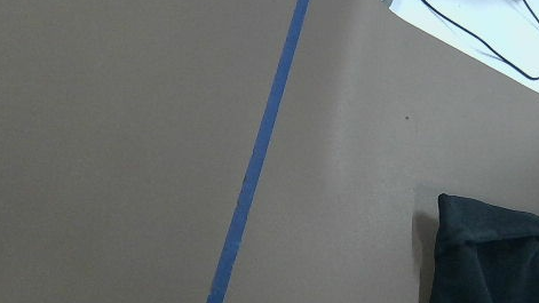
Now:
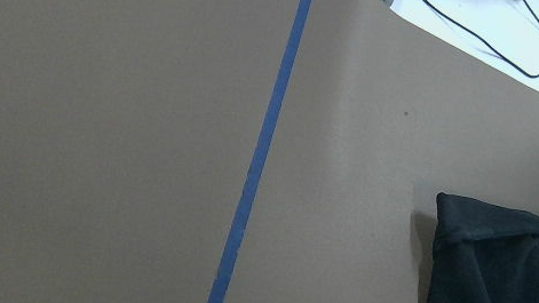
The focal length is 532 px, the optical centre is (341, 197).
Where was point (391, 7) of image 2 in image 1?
[391, 7]
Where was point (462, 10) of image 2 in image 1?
[462, 11]
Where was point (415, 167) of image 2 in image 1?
[417, 173]
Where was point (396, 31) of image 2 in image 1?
[396, 32]
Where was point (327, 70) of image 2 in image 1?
[325, 73]
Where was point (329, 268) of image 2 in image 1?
[328, 280]
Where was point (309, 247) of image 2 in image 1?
[308, 259]
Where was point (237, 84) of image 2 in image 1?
[231, 88]
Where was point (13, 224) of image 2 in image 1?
out of view
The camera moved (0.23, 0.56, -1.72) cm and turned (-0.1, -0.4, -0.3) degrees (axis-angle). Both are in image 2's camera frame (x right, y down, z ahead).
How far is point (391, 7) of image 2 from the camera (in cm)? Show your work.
In image 1: (391, 7)
Lens distortion: small
With the camera's turn undone = (391, 7) rotated by (0.1, 0.4, 0.3) degrees = (396, 6)
Disparity in x = 396 - 391 = 5 px, too small to triangulate
Estimated depth ~ 70.6 cm
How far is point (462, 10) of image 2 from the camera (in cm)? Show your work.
In image 1: (462, 11)
Lens distortion: small
With the camera's turn undone = (462, 11) rotated by (0.1, 0.4, 0.3) degrees = (467, 10)
Disparity in x = 467 - 462 = 5 px, too small to triangulate
Estimated depth ~ 77.7 cm
